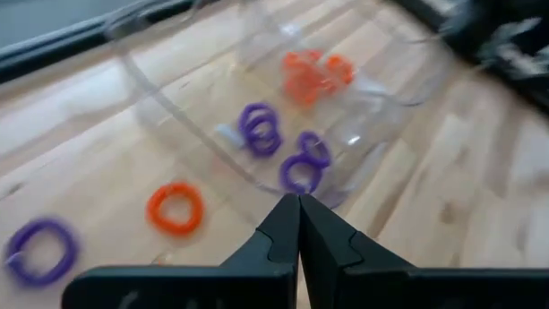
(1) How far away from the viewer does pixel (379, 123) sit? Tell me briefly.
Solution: Roughly 45.2 centimetres.
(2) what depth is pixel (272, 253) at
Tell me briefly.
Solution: Roughly 6.2 centimetres from the viewpoint.
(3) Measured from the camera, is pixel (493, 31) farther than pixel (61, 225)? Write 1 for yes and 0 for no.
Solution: 1
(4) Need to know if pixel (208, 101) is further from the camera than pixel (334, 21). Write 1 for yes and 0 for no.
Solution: 0
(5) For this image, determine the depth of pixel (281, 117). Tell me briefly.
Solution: I'd say 39.9 centimetres.
